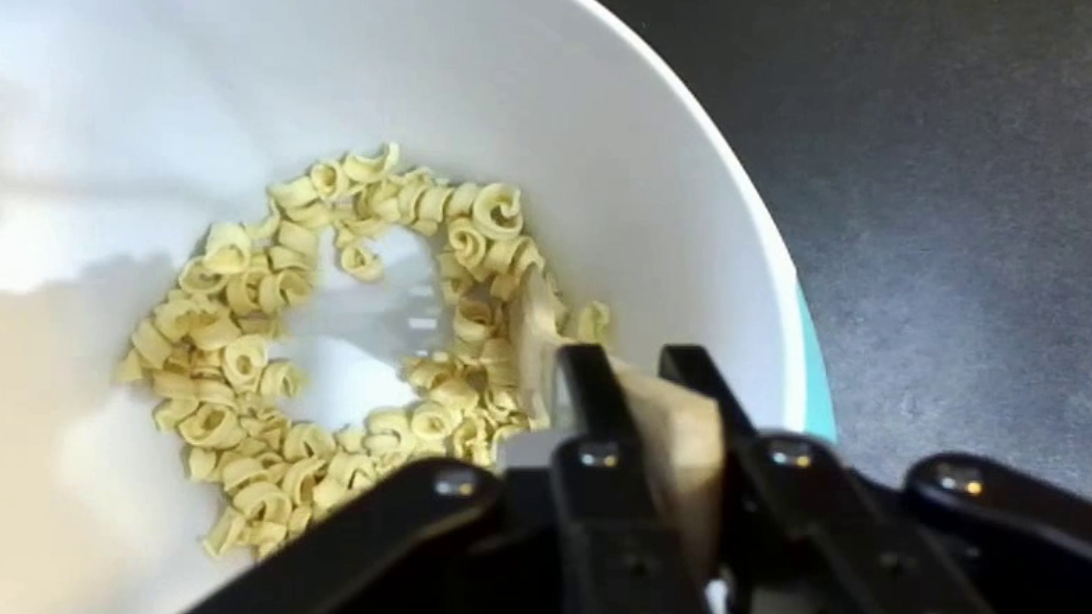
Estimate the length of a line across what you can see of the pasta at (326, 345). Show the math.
Real size ≈ 17.0 cm
Opposite edges: (152, 417), (542, 257)
Apparent size = √((542 − 152)² + (417 − 257)²) = 422 px
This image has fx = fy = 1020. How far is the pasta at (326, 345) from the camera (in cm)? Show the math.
Distance from the camera = focal length × real size ÷ apparent size = 1020 × 17.0 ÷ 422 = 41.1 cm
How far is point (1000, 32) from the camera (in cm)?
45.6
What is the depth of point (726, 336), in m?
0.315
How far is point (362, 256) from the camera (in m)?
0.428
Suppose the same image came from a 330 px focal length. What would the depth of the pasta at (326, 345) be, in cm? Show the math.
Distance from the camera = focal length × real size ÷ apparent size = 330 × 17.0 ÷ 422 = 13.3 cm
